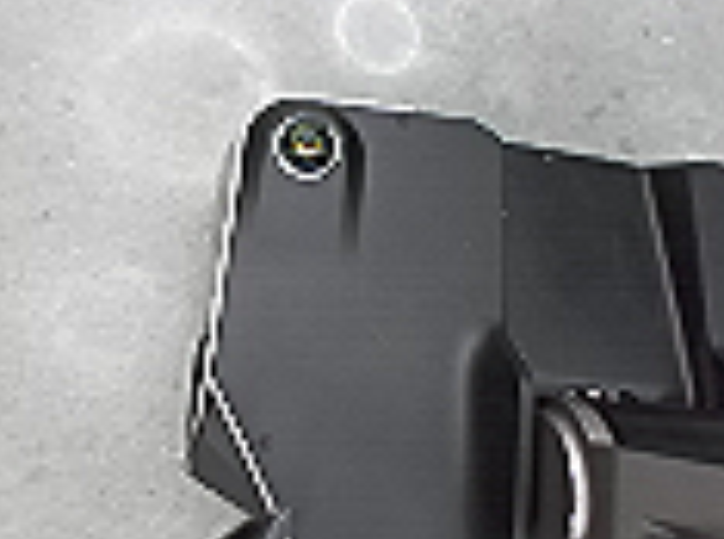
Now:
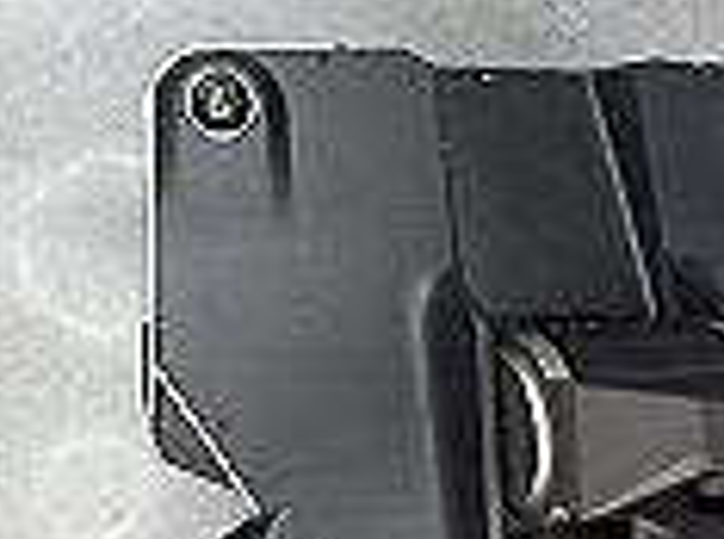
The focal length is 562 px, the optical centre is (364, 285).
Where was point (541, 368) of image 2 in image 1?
[584, 430]
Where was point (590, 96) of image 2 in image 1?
[645, 188]
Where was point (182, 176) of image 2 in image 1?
[263, 206]
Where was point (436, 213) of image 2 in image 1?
[491, 273]
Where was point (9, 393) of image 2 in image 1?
[46, 395]
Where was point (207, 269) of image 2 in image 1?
[272, 294]
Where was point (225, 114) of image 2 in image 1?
[309, 157]
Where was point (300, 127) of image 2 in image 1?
[375, 177]
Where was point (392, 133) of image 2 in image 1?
[459, 194]
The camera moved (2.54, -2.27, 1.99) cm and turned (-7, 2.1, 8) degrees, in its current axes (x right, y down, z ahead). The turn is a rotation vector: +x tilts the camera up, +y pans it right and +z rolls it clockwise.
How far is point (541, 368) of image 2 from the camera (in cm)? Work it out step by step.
Match in image 1: (584, 430)
Lens distortion: small
Corrected for the turn = (584, 430) rotated by (7, -2.1, -8) degrees = (569, 328)
Disparity in y = 328 - 368 = -40 px
Pixels from centre = 328 - 285 = 43 px
Depth = (focal length * move down - pixels from centre * move ahead) / disparity = (562 * (-2.27) - 43 * 1.99) / (-40) = (-1275.74 - 85.57) / (-40) = -1361.31 / (-40) = 34.0 cm
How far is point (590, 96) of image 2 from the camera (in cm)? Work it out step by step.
Match in image 1: (645, 188)
Lens distortion: small
Corrected for the turn = (645, 188) rotated by (7, -2.1, -8) degrees = (607, 80)
Disparity in x = 607 - 590 = 17 px
Pixels from centre = 607 - 364 = 243 px
Depth = (focal length * move right - pixels from centre * move ahead) / disparity = (562 * 2.54 - 243 * 1.99) / 17 = (1427.48 - 483.57) / 17 = 943.91 / 17 = 55.5 cm
